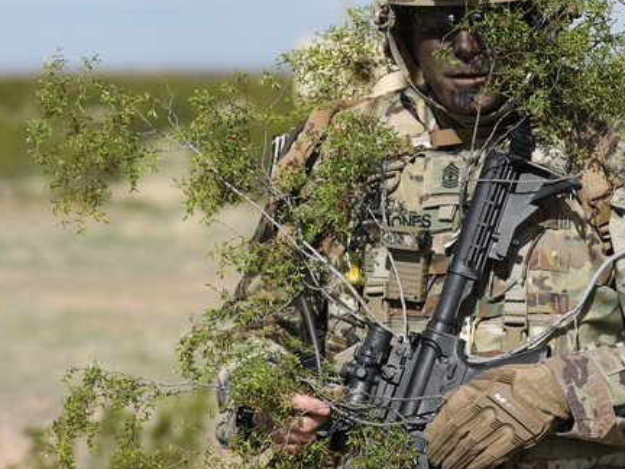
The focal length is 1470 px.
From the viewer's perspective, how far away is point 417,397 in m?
2.52

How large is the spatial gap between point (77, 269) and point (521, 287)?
13034mm

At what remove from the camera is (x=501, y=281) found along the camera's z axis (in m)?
2.66

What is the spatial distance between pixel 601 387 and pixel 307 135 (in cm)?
78

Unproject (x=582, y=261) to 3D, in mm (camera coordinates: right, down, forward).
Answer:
(482, 49, 2613)

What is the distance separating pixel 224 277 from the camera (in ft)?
9.46

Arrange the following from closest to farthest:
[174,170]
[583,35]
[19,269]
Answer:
[583,35]
[19,269]
[174,170]

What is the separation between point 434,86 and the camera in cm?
274

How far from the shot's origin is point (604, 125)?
8.56ft

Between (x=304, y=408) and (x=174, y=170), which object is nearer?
(x=304, y=408)

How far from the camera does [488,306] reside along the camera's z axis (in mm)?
2657

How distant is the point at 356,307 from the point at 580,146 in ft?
1.69

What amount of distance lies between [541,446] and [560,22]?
29.6 inches

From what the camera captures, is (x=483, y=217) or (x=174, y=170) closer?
(x=483, y=217)

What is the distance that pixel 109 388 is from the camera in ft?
8.50

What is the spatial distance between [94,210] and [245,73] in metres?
0.36

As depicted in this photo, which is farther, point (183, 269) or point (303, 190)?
point (183, 269)

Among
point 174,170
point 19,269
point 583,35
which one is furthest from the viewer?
point 174,170

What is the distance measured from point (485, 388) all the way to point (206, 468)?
19.8 inches

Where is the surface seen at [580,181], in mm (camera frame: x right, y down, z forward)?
(475, -93, 2585)

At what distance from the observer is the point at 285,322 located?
9.22 feet

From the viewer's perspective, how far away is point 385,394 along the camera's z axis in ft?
8.40

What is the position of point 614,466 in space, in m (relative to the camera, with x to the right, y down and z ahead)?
(0.52, 0.40, 2.55)
